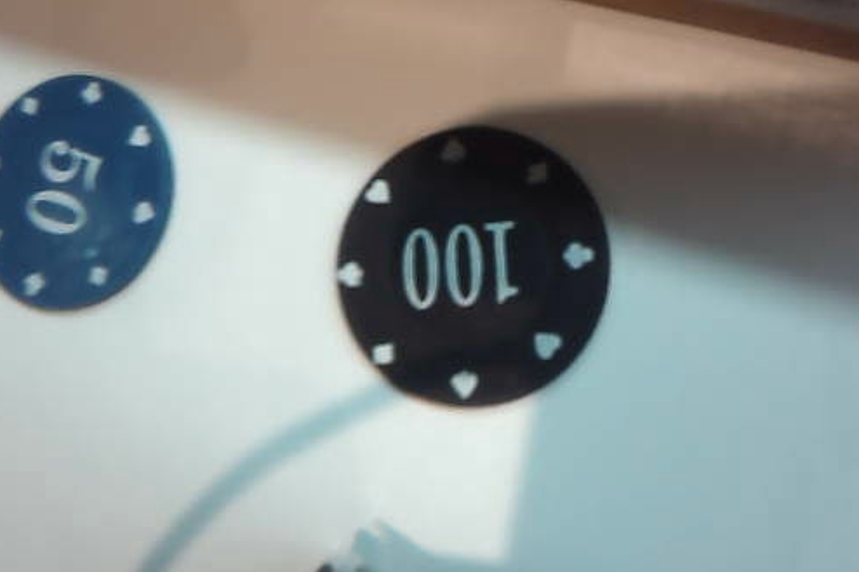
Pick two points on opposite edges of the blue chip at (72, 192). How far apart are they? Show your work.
Real size ≈ 3.9 cm
Edges: (49, 309), (95, 78)
Size in the image = √((95 - 49)² + (309 - 78)²) = 236 px
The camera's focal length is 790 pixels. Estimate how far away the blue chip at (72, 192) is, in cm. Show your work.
Depth = focal length × real size / size in the image = 790 × 3.9 / 236 = 13.1 cm
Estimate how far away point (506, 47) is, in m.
0.11
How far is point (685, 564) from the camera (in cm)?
9.9
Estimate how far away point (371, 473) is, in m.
0.11
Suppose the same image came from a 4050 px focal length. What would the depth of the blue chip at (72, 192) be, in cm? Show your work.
Depth = focal length × real size / size in the image = 4050 × 3.9 / 236 = 66.9 cm
